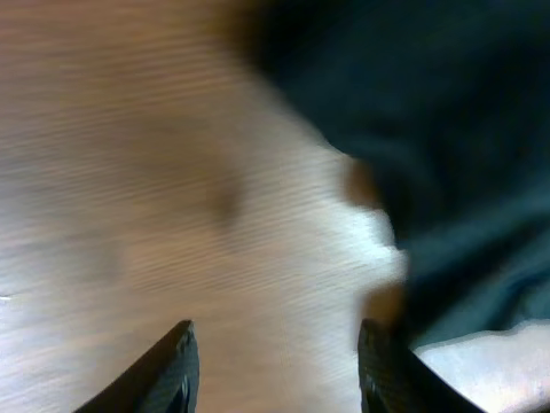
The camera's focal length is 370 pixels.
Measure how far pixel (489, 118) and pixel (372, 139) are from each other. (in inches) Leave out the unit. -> 1.7
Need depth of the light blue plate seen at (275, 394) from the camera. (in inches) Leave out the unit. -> Not in view.
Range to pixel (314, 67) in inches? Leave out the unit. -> 3.6
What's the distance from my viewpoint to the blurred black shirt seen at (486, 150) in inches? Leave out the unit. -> 4.8
